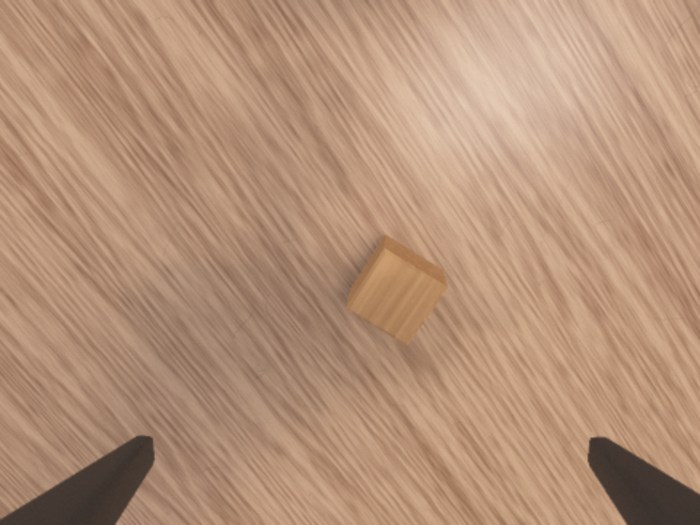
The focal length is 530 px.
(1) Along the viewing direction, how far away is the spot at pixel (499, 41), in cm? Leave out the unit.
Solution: 20.3
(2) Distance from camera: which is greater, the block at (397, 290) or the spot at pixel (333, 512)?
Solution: spot at pixel (333, 512)
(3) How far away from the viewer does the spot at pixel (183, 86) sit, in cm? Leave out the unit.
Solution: 21.7
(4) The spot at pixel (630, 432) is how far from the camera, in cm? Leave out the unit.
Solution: 23.9
